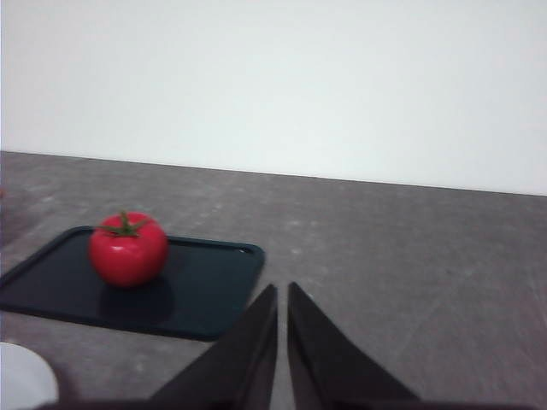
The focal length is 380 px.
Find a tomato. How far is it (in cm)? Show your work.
Position in the image: (128, 243)
Opposite edges: (111, 216), (144, 282)
Apparent size = sqrt((144 - 111)^2 + (282 - 216)^2) = 74 px
Physical size: about 8.1 cm
Depth = focal length * physical size / apparent size = 380 * 8.1 / 74 = 41.6 cm
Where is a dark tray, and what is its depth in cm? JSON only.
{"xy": [200, 292], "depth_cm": 41.2}
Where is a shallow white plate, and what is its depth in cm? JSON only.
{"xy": [27, 377], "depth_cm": 30.1}
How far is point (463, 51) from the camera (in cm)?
62.8
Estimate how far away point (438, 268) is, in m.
0.475
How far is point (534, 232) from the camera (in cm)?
56.8
